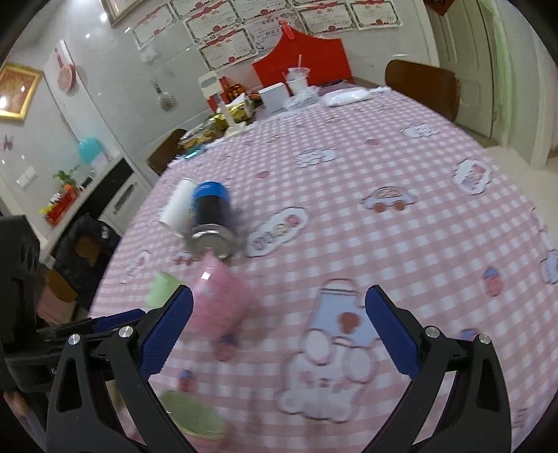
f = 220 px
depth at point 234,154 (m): 0.523
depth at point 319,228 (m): 0.255
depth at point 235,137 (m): 0.628
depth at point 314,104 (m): 0.589
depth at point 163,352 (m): 0.073
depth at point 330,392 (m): 0.132
